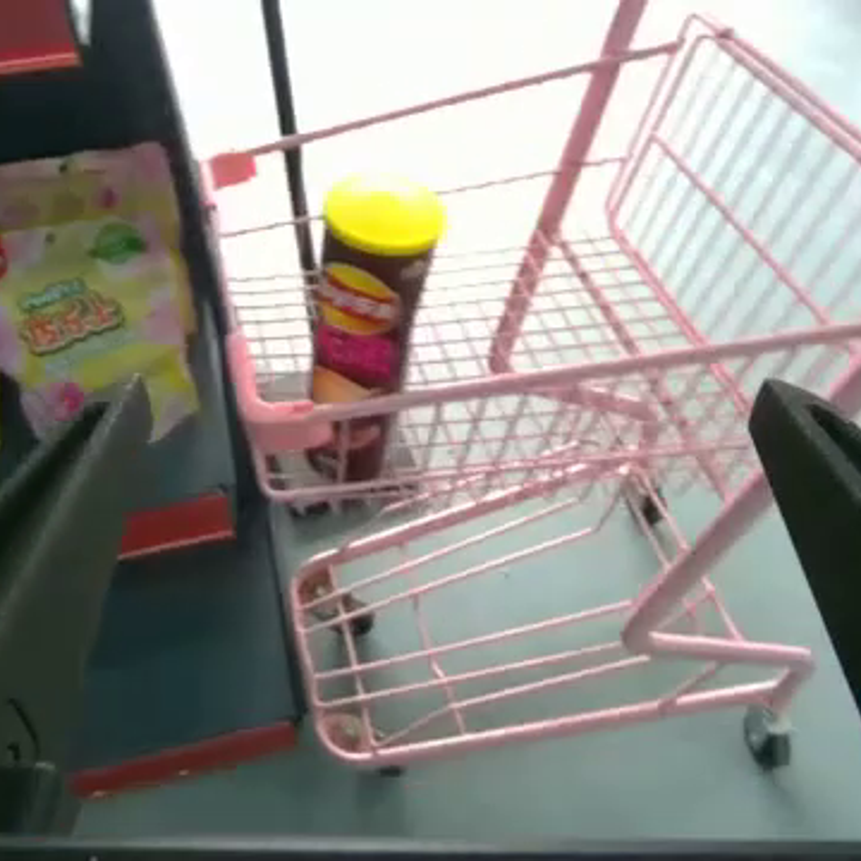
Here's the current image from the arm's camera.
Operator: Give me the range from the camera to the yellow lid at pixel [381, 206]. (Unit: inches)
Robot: Estimated at 16.4 in.
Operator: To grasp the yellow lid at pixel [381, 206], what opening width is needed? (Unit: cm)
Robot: About 6.3 cm.
